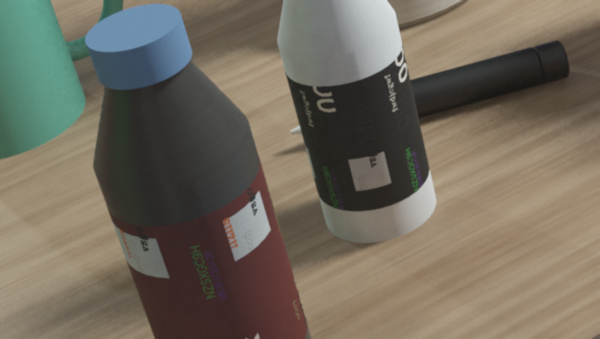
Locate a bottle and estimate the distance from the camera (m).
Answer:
(187, 188), 0.438 m

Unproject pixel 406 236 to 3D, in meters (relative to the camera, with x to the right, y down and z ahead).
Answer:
(0.041, 0.026, 0.555)

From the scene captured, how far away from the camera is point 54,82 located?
0.69 metres

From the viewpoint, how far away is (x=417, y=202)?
554mm

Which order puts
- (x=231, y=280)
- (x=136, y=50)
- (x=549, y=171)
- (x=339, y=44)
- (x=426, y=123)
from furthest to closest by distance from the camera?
1. (x=426, y=123)
2. (x=549, y=171)
3. (x=339, y=44)
4. (x=231, y=280)
5. (x=136, y=50)

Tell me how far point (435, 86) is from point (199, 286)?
199mm

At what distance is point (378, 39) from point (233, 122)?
0.09 metres

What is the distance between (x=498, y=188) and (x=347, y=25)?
102mm

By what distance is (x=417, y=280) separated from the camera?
53.0 centimetres

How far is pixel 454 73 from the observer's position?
620 mm

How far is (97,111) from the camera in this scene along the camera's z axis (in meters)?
0.70

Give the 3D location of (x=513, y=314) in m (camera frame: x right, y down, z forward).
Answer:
(0.074, 0.050, 0.501)

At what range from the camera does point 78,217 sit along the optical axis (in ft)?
2.05

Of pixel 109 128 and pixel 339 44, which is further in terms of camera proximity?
pixel 339 44

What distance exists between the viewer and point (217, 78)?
705 millimetres

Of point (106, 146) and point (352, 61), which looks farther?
point (352, 61)

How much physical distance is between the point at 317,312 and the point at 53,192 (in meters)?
0.17

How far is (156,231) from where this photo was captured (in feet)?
1.47
